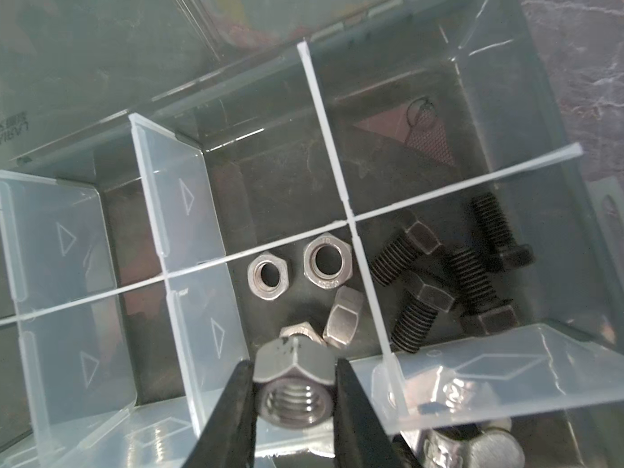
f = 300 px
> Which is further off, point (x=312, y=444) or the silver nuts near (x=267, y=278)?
silver nuts near (x=267, y=278)
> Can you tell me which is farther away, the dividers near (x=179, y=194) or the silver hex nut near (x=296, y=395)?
dividers
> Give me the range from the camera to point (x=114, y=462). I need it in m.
0.12
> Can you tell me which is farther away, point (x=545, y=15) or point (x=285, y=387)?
point (x=545, y=15)
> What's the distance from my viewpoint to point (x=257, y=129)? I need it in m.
0.16
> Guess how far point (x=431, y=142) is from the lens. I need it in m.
0.15
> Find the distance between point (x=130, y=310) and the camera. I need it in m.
0.18
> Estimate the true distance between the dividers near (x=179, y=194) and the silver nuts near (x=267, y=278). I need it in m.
0.06
